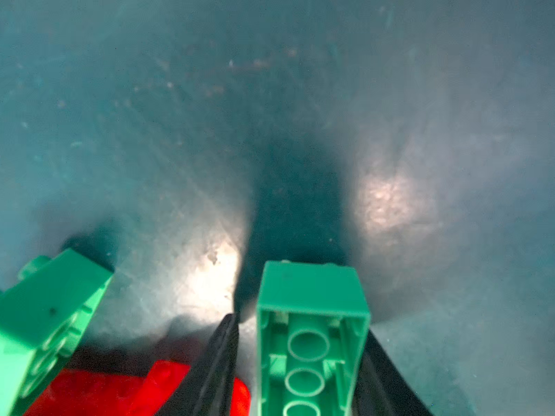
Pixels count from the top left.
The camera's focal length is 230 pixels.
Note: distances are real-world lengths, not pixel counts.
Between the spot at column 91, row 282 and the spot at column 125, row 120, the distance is 6 cm.
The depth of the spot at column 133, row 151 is 8 cm.
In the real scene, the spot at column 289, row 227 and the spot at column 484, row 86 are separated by 7 cm, point to point.
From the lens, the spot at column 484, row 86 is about 6 cm away.
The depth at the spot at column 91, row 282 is 9 cm.
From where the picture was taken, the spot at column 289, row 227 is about 8 cm away.
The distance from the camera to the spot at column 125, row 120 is 7 cm.
